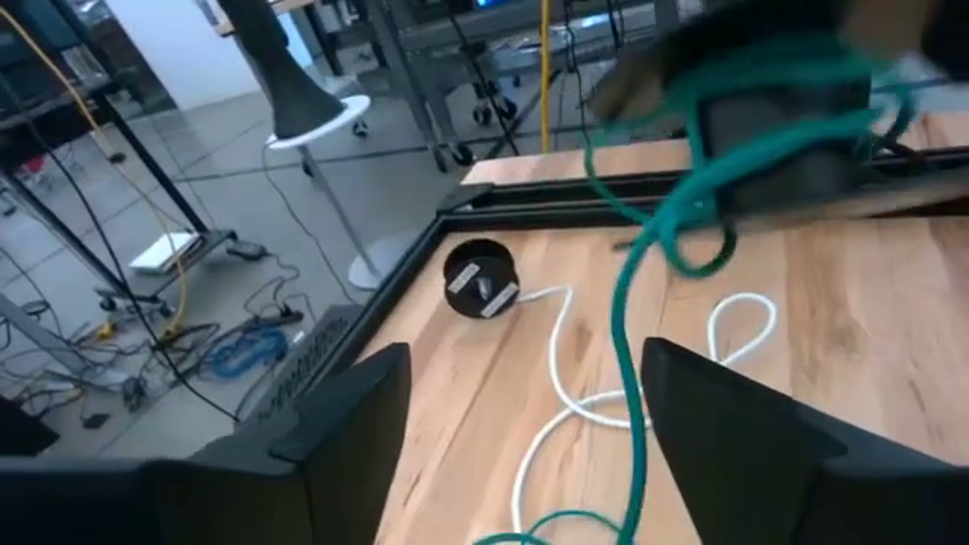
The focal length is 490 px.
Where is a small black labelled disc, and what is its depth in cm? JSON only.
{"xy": [479, 264], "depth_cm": 42.8}
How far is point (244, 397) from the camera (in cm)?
167.7
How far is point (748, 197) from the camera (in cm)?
8.8
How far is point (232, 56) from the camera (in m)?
4.65
